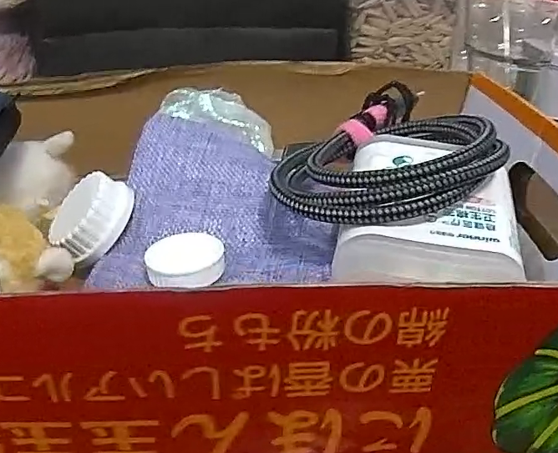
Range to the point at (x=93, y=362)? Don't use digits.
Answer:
fourteen centimetres
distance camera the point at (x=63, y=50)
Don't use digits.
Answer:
fifty-two centimetres
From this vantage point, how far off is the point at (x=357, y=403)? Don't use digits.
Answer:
fifteen centimetres
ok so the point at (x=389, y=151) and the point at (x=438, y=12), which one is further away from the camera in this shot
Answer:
the point at (x=438, y=12)
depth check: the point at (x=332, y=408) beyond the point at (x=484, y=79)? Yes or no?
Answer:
no
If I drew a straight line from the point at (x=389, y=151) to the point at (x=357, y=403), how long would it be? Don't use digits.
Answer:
twelve centimetres
